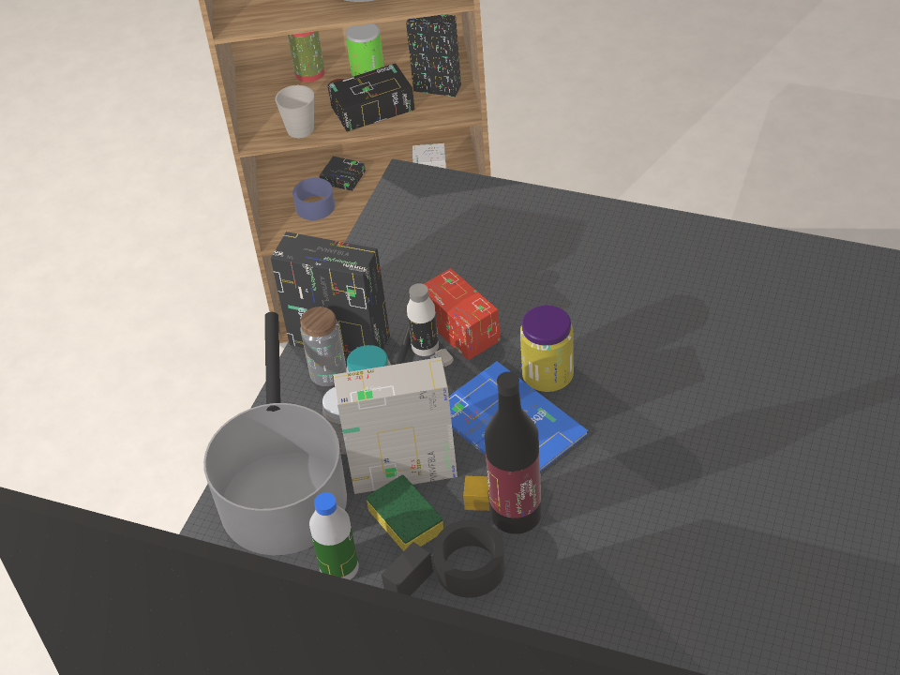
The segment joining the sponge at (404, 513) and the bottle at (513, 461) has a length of 0.2 meters.
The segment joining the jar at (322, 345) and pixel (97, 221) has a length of 1.7 meters.
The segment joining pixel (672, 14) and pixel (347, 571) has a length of 2.7 meters.
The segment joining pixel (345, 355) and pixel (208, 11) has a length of 0.8 meters.
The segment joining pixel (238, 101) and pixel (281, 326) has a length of 0.6 meters.
